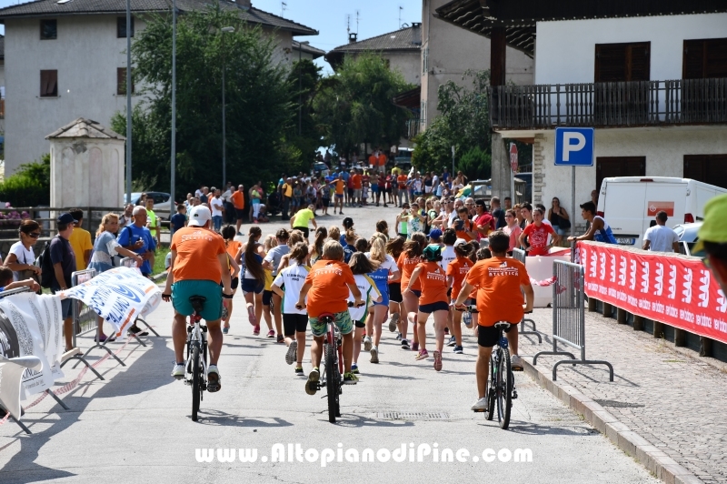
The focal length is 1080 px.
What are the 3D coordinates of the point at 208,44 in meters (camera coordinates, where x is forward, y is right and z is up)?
(52.72, -7.54, 9.62)

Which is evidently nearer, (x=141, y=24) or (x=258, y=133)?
(x=258, y=133)

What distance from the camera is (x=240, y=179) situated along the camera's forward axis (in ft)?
177

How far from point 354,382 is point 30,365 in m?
3.45

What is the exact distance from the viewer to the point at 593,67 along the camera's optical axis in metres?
32.8

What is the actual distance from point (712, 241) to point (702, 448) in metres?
5.75

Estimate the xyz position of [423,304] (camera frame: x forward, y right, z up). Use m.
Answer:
(13.62, 0.76, -0.78)

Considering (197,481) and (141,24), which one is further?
(141,24)

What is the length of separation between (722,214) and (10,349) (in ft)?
25.8

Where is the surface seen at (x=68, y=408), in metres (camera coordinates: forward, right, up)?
(10.53, -2.87, -1.62)

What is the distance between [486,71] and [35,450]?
5058 centimetres

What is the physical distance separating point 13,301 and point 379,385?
422 cm

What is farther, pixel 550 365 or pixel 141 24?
pixel 141 24

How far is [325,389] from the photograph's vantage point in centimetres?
1215

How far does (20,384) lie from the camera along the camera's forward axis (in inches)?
364

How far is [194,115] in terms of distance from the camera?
53188 millimetres

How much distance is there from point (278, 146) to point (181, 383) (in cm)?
4445

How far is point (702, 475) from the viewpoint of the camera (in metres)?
7.31

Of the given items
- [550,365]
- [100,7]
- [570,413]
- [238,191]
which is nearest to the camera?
[570,413]

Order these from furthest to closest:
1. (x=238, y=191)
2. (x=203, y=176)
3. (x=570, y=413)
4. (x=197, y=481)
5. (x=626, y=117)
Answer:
(x=203, y=176)
(x=238, y=191)
(x=626, y=117)
(x=570, y=413)
(x=197, y=481)

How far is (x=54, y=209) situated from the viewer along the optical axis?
3131 centimetres

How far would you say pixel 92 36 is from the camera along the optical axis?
6762cm

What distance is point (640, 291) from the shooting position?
16.4 m
